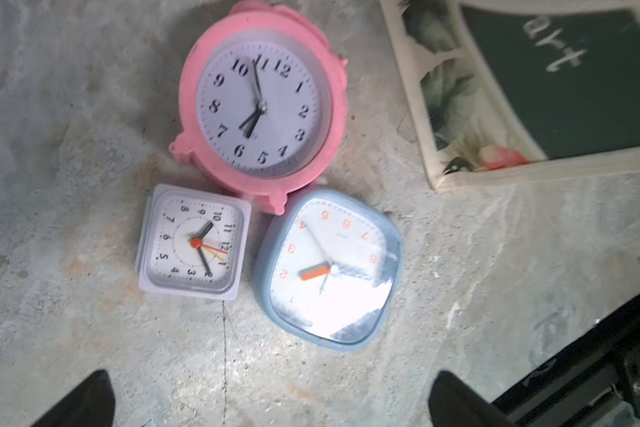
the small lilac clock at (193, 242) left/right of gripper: left
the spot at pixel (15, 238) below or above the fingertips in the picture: above
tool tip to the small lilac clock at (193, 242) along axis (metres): 0.114
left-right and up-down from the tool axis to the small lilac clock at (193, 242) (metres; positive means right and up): [-0.050, -0.033]
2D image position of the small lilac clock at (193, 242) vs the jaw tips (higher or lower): higher
